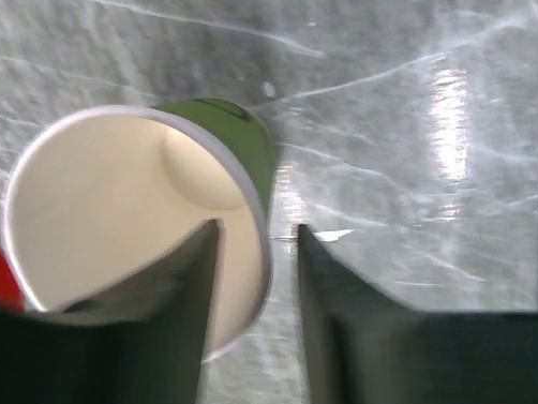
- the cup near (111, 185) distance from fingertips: 6.9 cm
